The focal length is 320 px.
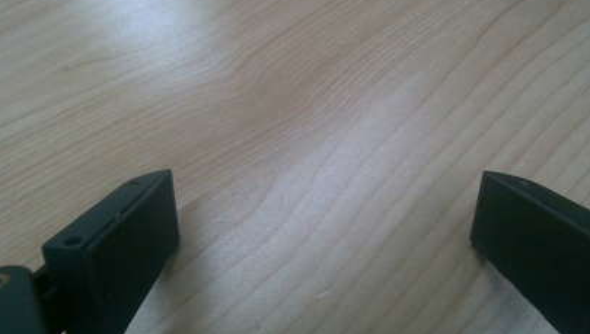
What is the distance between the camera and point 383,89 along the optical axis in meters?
0.123

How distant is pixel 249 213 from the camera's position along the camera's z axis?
10.1cm

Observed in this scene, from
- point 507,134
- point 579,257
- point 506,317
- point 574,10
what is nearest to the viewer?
point 579,257

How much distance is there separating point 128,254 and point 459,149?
10.6 centimetres

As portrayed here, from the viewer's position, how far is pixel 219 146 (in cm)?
11.2

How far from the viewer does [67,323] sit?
5.7 centimetres

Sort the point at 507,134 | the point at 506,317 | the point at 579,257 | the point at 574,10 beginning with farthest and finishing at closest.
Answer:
the point at 574,10 > the point at 507,134 > the point at 506,317 > the point at 579,257

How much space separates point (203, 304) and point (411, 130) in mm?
89

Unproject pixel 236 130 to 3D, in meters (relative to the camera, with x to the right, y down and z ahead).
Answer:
(-0.021, -0.013, 0.115)

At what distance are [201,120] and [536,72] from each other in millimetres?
135

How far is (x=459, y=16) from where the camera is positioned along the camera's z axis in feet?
0.464

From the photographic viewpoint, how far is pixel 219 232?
0.321ft

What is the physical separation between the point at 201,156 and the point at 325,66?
6.1 centimetres

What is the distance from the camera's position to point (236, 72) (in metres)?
0.127

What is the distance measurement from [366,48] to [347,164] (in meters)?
0.056

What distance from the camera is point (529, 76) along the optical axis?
0.412 ft

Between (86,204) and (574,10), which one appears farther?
(574,10)

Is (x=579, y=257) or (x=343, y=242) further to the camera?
(x=343, y=242)

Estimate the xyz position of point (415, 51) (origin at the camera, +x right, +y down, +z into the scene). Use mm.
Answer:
(51, -48, 132)

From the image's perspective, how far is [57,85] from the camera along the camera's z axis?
0.125m

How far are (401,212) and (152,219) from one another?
72 mm

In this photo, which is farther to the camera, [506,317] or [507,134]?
[507,134]

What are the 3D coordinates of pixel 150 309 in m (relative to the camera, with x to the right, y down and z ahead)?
(-0.040, 0.040, 0.088)
